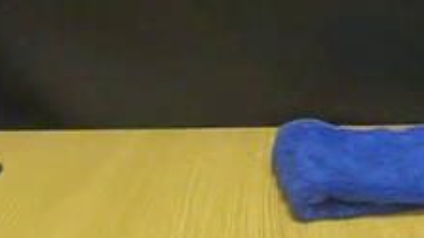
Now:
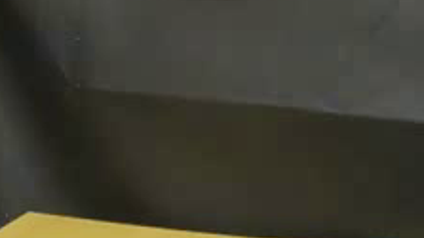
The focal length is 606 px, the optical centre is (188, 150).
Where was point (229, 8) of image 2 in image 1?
out of view
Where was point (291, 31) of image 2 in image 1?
out of view
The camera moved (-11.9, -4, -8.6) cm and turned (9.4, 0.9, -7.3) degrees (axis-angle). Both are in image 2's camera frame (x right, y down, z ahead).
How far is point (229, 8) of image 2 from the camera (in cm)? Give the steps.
Match in image 1: out of view, so can't triangulate
Estimated depth ≈ 74.5 cm
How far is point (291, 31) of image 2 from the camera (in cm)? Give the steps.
Match in image 1: out of view, so can't triangulate
Estimated depth ≈ 72.6 cm
